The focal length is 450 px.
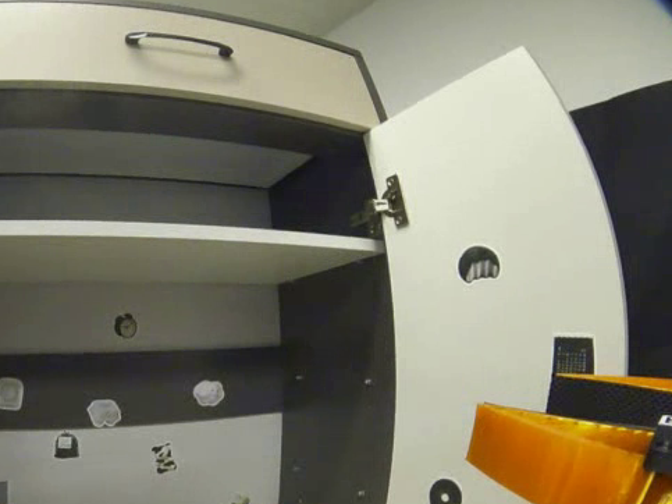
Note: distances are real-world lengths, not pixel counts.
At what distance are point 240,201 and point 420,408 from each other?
28.9 cm

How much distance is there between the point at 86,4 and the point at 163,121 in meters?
0.123

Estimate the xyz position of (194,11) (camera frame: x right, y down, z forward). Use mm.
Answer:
(-83, -219, 297)

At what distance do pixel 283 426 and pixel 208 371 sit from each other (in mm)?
109

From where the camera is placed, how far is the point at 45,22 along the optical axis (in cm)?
22.5

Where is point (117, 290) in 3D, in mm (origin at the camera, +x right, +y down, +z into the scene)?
(-192, 37, 357)

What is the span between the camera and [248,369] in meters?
0.422

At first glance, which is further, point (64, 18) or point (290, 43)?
point (290, 43)

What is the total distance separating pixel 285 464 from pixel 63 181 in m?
0.391

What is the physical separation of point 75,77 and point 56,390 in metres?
0.290

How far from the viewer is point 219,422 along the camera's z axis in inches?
15.45

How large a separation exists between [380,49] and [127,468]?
3.961 ft

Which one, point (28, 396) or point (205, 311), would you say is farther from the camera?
point (205, 311)

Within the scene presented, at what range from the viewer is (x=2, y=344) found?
0.922 ft

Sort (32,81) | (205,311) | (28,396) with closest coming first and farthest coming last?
(32,81)
(28,396)
(205,311)

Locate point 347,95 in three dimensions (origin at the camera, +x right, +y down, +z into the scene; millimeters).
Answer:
(22, -148, 364)

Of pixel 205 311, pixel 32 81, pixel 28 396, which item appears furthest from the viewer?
pixel 205 311

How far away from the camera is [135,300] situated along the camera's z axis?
1.202 ft

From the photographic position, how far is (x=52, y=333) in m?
0.312

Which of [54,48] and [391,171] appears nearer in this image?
[54,48]

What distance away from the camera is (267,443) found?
1.376 feet

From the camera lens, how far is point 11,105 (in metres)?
0.213

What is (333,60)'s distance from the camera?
0.370 metres
